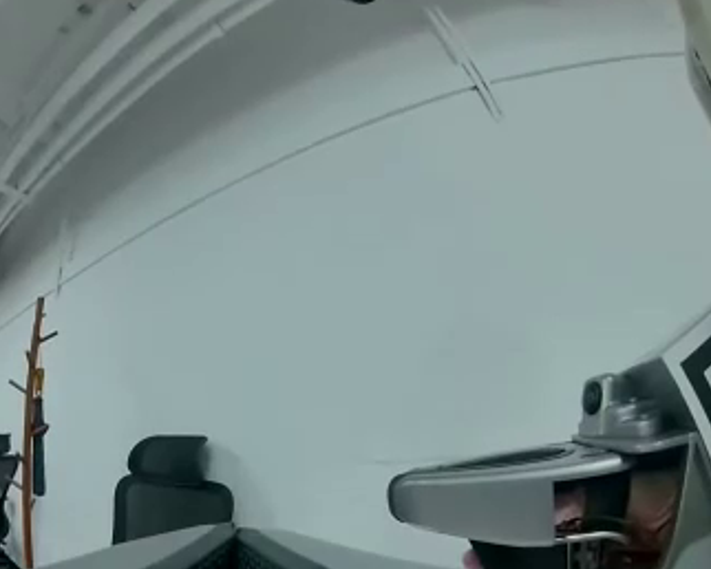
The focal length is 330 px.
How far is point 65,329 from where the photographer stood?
143.6cm

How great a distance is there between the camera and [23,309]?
1.753 metres

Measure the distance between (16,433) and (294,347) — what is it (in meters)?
2.312

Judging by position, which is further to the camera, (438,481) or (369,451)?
(369,451)

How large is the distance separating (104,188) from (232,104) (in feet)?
3.421

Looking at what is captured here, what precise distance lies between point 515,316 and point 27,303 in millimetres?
3002

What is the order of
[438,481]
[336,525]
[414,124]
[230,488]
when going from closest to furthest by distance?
[438,481], [336,525], [230,488], [414,124]

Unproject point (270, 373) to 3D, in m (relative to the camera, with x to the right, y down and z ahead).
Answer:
(-0.248, 0.268, 0.954)

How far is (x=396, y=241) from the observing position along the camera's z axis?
98.8 cm

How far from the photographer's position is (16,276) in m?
1.989

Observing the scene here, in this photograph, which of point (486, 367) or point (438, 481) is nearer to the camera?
point (438, 481)

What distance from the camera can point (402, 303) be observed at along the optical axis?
91.6 cm

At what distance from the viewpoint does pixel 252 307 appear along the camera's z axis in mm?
1058

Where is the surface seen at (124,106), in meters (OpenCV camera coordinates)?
(-1.045, -0.954, 1.332)

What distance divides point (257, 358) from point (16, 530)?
2.348m

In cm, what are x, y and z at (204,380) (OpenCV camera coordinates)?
(-50.8, 32.4, 101.7)

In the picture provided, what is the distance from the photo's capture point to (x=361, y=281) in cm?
97.6

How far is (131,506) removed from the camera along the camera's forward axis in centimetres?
76.7

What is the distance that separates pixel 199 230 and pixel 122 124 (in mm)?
1537

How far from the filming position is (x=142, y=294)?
1.271 m

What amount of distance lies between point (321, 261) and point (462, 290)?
1.353 ft

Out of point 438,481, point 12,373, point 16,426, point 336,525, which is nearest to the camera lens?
point 438,481

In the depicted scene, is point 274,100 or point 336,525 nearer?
point 336,525
